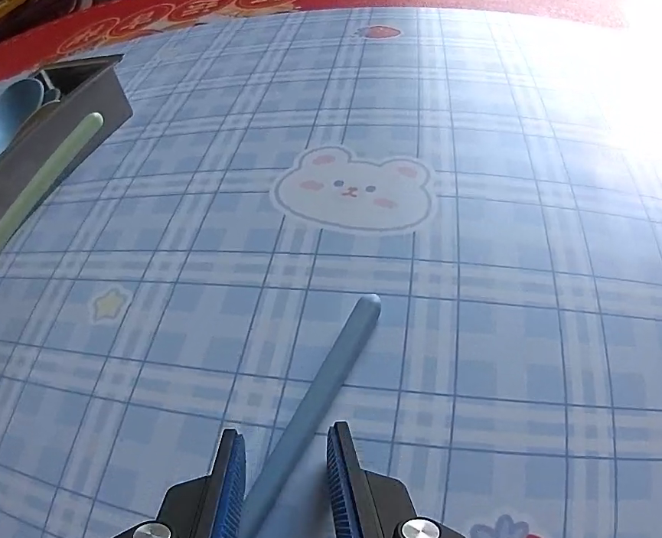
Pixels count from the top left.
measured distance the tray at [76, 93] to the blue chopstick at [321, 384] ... 20.7 cm
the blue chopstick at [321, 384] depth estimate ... 13.4 cm
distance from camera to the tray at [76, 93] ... 22.0 cm
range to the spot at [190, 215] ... 19.5 cm
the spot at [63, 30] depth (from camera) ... 48.9 cm
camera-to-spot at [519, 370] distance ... 13.3 cm
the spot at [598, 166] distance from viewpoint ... 19.0 cm
